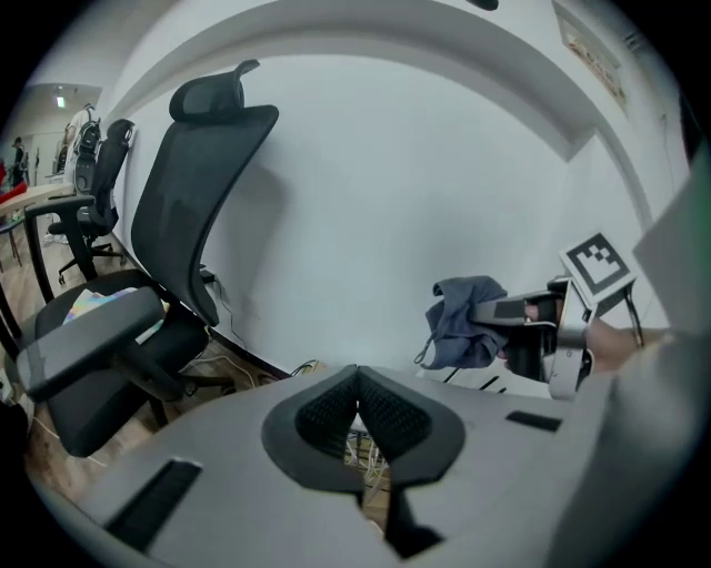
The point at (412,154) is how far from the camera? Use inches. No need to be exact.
Somewhere near 14 inches.
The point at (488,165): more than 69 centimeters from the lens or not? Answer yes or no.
No.
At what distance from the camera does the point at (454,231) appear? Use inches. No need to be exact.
Estimated at 16 inches.
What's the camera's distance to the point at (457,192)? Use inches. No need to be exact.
15 inches or so.
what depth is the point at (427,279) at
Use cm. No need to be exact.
About 46 centimeters.
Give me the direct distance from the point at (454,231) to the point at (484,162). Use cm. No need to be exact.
Estimated: 22 centimeters.
